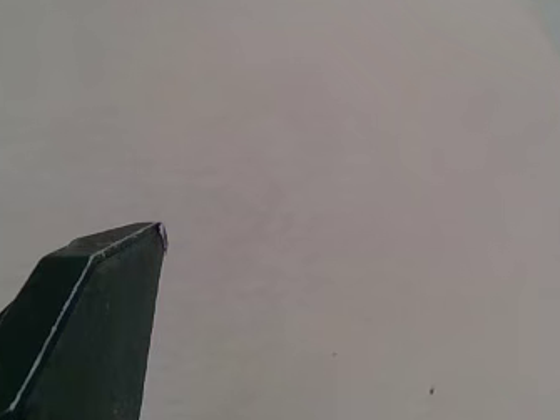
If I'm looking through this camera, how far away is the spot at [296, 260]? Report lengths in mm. 247 mm
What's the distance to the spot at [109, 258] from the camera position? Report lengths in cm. 8.2 cm
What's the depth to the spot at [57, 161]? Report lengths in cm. 22.6 cm
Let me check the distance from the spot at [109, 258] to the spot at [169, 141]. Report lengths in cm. 16.9 cm
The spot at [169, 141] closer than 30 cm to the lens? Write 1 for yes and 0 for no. 1
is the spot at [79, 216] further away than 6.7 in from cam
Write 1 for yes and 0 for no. 1
